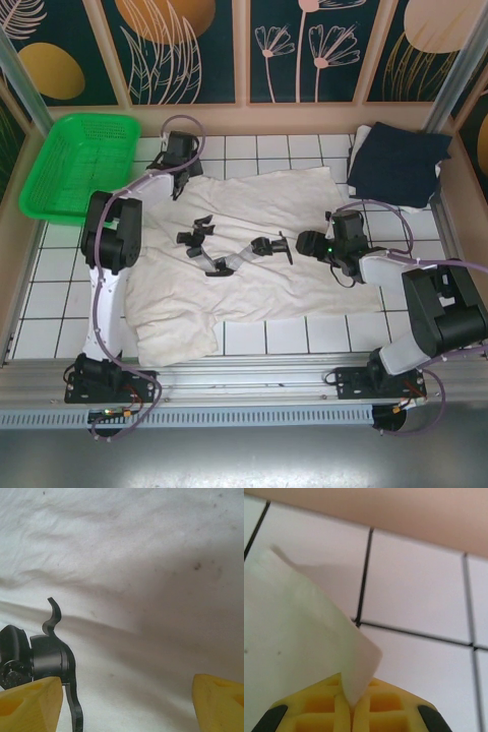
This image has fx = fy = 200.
Sideways, where's the cream t-shirt near (271, 656) compared to the fingertips? Roughly is fine. Use a full sentence. -> Measured sideways from the fingers, the position of the cream t-shirt near (271, 656) is 5 cm left.
Would the hand remain short of the cream t-shirt near (271, 656) following a 2 cm forward move along its axis? Reply YES or NO. -> YES.
